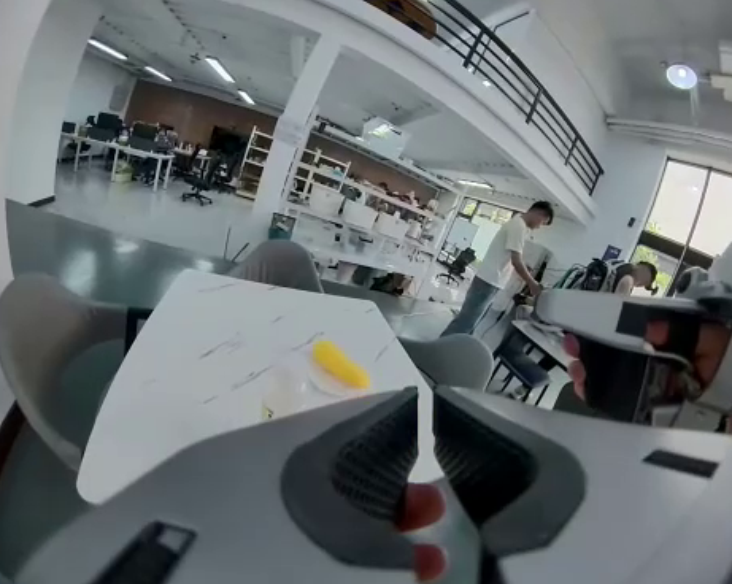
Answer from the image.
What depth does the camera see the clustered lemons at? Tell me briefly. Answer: I'd need a view that shows the clustered lemons, and this one doesn't.
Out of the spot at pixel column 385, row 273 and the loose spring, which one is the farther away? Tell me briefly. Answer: There isn't a loose spring in this view.
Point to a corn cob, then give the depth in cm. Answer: column 334, row 364, 56 centimeters
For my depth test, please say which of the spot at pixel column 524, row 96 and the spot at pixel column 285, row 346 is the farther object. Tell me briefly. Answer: The more distant is the spot at pixel column 524, row 96.
